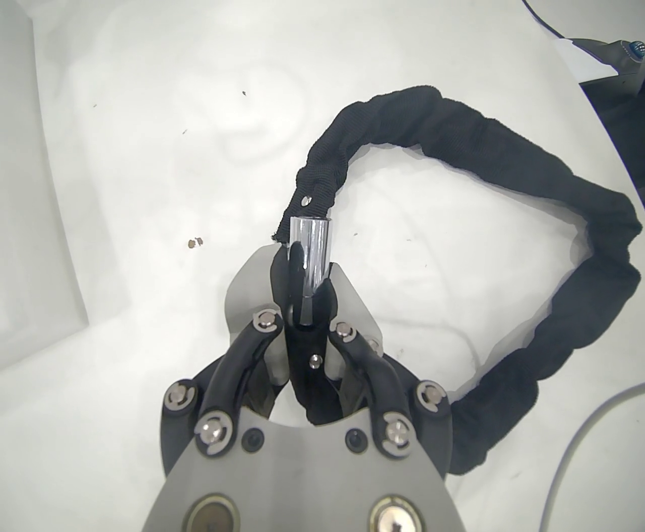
**what is distance of the surface at (70, 197) to the camera
(A) 15 cm (B) 32 cm (C) 66 cm**
A

**What's the depth to the surface at (261, 43)?
(A) 30 cm (B) 16 cm**
B

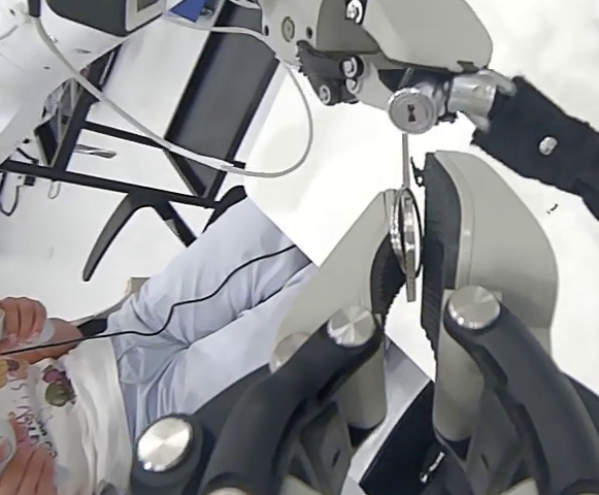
**what is distance of the surface at (375, 162) to the camera
(A) 117 cm (B) 231 cm (C) 30 cm (D) 60 cm**
D

**What's the depth to the surface at (277, 424)?
(A) 34 cm (B) 21 cm (C) 13 cm (D) 8 cm**
D

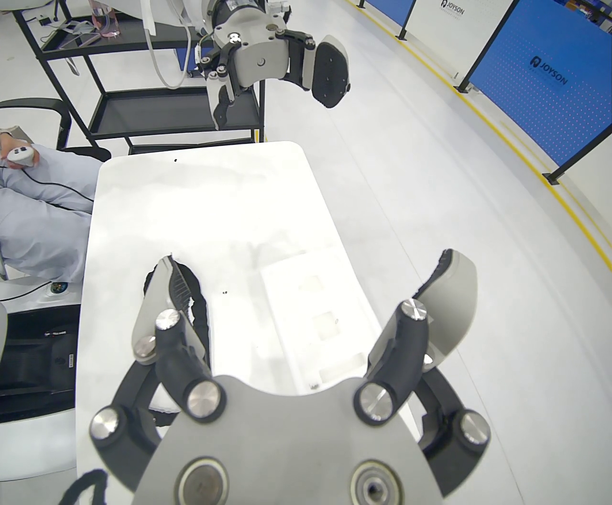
**what is distance of the surface at (471, 13) to the camera
(A) 46 cm (B) 100 cm (C) 221 cm**
C

**What's the depth to the surface at (111, 312)?
(A) 45 cm (B) 30 cm**
A

